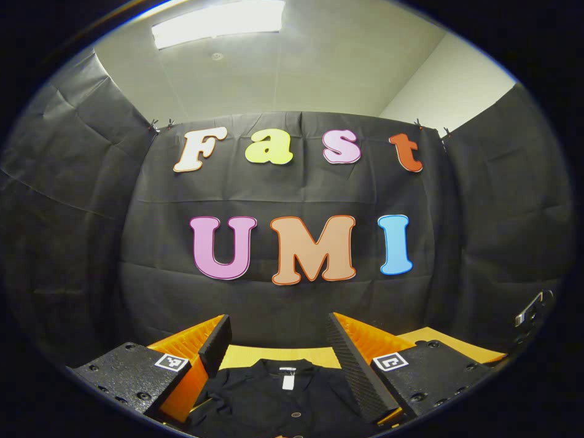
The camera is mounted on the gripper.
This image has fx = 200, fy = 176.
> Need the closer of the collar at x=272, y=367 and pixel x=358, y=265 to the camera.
collar at x=272, y=367
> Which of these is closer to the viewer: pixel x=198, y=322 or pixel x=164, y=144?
pixel x=198, y=322
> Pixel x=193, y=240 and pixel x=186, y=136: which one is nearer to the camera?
pixel x=193, y=240
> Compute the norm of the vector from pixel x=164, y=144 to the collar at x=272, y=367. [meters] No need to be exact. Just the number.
1.34
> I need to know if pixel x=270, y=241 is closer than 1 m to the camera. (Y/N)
Y
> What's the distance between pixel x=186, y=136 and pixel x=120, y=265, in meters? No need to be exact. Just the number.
0.88
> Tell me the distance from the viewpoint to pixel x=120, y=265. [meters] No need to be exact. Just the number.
0.67
